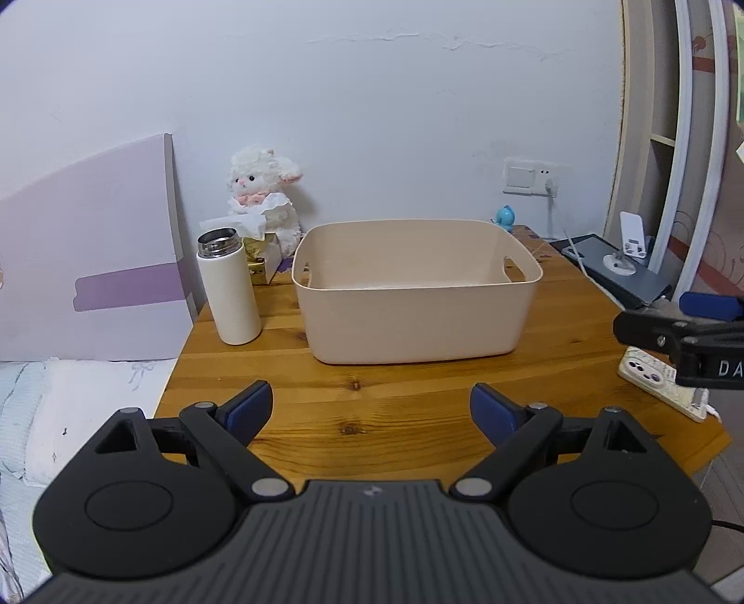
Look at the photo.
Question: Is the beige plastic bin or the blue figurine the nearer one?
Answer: beige plastic bin

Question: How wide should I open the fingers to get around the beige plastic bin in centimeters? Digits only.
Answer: 25.8

